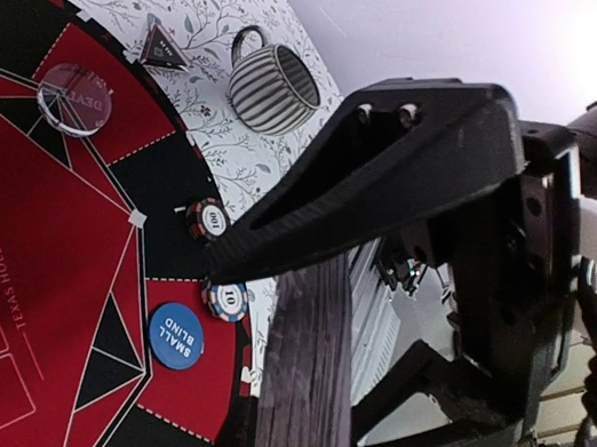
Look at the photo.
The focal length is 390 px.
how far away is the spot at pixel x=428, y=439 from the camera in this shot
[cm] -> 13.3 cm
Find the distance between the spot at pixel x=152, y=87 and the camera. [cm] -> 32.1 cm
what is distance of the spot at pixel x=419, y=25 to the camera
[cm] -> 69.1 cm
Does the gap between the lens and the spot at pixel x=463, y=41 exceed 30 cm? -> yes
